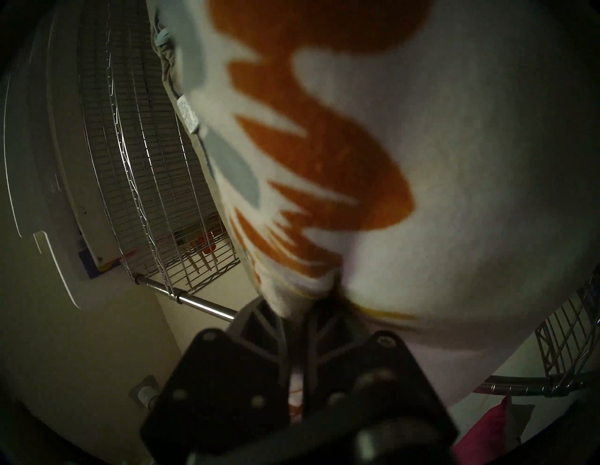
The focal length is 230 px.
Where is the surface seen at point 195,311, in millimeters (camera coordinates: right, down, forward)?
(-758, 593, 1606)

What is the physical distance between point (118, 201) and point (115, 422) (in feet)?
7.221

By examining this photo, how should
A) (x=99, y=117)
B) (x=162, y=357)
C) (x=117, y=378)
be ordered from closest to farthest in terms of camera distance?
(x=99, y=117)
(x=117, y=378)
(x=162, y=357)

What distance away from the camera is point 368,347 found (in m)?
0.070

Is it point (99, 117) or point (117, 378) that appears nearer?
point (99, 117)

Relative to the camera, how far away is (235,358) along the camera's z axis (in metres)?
0.066

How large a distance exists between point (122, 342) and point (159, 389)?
0.663m

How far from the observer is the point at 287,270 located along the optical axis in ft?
0.259

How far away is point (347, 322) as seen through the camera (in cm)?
8.4

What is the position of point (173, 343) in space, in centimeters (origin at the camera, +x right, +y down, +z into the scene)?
(-120.8, 109.2, 203.4)

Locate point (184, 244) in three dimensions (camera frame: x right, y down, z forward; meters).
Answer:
(-0.429, 0.053, 0.834)

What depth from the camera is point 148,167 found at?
59.0cm

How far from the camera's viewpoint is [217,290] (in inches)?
53.22

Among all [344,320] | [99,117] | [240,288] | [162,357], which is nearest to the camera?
[344,320]

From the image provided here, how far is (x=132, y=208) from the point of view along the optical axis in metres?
0.639

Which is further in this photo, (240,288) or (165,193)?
(240,288)

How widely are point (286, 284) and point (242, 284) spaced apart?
118.9 cm

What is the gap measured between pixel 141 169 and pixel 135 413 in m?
2.345

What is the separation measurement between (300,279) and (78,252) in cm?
79.7

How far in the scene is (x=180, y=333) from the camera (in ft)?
6.301

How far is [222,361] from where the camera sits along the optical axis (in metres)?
0.064

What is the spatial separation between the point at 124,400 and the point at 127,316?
78.2cm
